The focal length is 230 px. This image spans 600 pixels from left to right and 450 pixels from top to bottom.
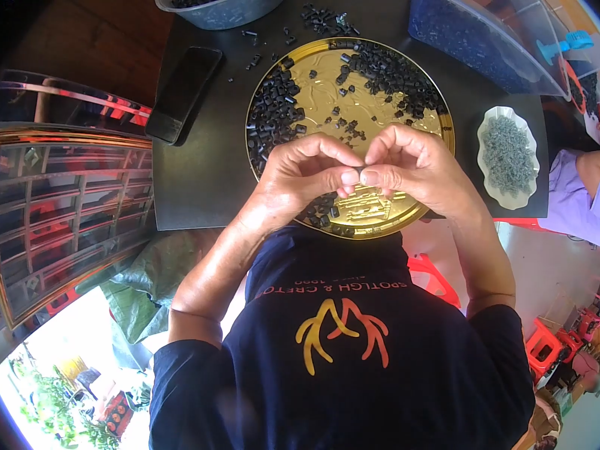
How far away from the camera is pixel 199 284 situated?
0.920 ft

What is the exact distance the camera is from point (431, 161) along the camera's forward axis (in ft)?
0.60

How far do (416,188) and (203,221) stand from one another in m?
0.28

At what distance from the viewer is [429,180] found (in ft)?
0.59

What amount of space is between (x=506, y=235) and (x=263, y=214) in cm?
152.2

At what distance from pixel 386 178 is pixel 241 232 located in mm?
160

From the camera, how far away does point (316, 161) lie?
0.775 feet

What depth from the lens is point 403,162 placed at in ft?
0.77

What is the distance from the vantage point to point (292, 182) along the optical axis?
21.6 cm

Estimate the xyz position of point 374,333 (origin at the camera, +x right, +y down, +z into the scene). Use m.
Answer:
(0.065, 0.097, 0.182)

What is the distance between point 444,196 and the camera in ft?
0.59

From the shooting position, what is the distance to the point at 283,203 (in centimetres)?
21.9

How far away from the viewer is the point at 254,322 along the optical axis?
0.20 metres

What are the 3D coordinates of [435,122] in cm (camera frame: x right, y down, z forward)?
(20.3, -16.0, 28.2)

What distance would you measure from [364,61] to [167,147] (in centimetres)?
32.0

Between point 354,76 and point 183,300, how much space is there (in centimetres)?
40.4

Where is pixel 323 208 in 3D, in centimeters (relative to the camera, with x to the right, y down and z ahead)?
(3.2, -2.3, 31.0)
